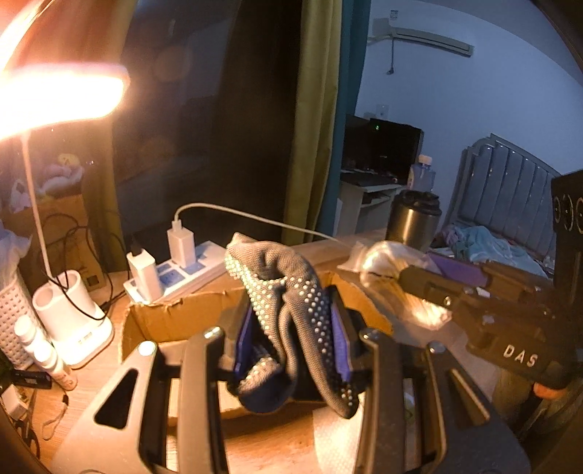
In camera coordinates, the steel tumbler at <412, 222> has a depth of 0.305 m.
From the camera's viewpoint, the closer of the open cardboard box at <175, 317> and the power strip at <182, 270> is the open cardboard box.
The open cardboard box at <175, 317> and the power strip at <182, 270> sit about 0.118 m from each other.
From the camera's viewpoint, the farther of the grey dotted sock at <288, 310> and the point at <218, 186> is the point at <218, 186>.
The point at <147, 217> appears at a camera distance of 0.540 m.
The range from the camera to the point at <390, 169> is 1.536 m.
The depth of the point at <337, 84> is 0.775 m.
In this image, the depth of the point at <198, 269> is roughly 0.327 m.
